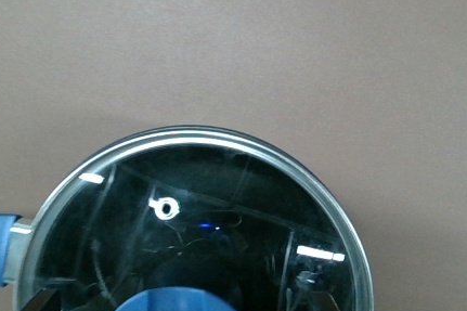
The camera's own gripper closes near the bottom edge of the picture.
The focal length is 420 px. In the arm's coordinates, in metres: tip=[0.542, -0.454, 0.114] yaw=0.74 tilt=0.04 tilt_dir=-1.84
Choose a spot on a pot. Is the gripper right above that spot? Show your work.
Pot: pixel (339, 212)
Spot straight below the gripper: (186, 300)
Error right in the image ≈ 0.068 m
Error up in the image ≈ 0.024 m
Image right, in the arm's axes = (cos(yaw), sin(yaw)) = (cos(0.74), sin(0.74)) = (0.738, 0.674)
Image up, in the arm's axes = (-sin(yaw), cos(yaw)) = (-0.674, 0.738)
Move = error right * image right + error up * image up = 0.068 * (0.738, 0.674) + 0.024 * (-0.674, 0.738) = (0.034, 0.064) m
New position = tip + move = (0.542, -0.454) + (0.034, 0.064) = (0.576, -0.390) m
Length of the move = sqrt(0.034^2 + 0.064^2) = 0.072 m
Lined up (within 0.02 m)? 0.072 >= 0.02, so no
